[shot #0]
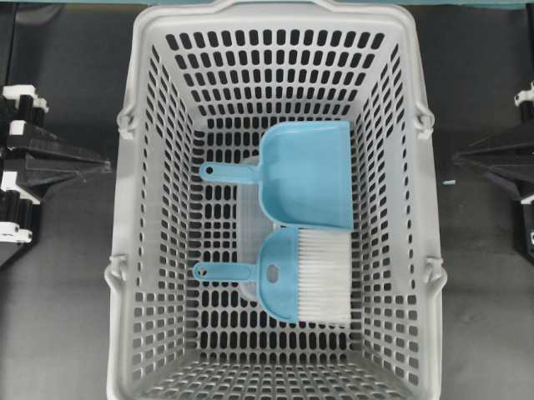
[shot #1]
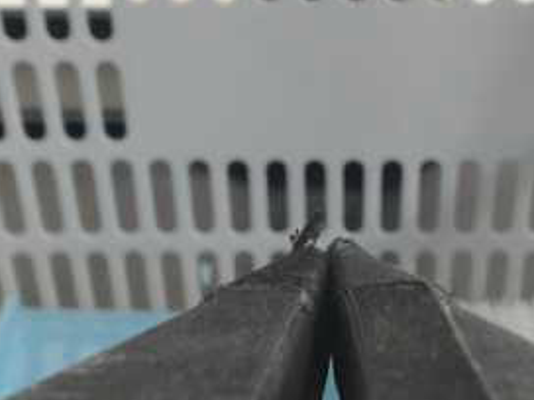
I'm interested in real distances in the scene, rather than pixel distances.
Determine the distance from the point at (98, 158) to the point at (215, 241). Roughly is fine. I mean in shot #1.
60 millimetres.
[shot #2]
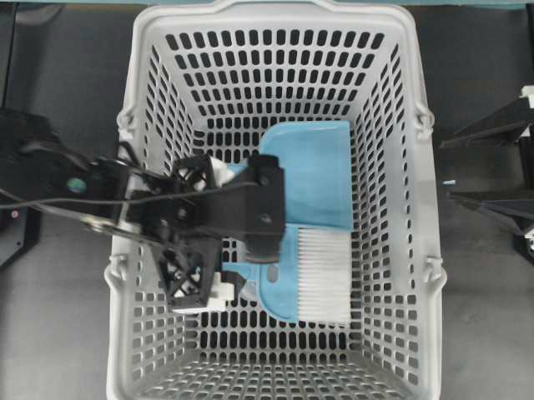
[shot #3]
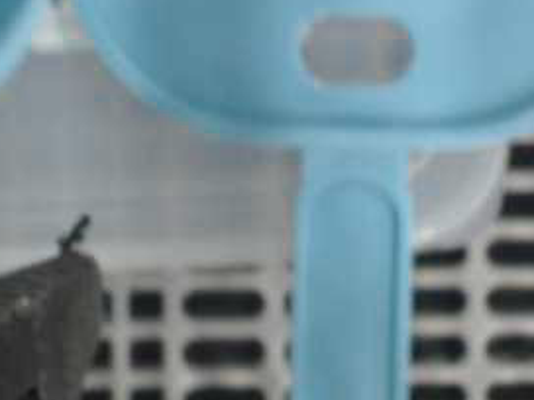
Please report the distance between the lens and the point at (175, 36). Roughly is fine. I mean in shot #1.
491 millimetres.
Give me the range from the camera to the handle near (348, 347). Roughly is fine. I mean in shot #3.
276 millimetres.
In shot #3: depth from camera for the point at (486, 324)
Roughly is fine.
358 millimetres.
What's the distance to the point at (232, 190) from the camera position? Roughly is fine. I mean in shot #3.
283 millimetres.
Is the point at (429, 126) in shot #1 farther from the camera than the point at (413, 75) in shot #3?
Yep.
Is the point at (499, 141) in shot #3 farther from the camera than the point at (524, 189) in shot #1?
Nope.
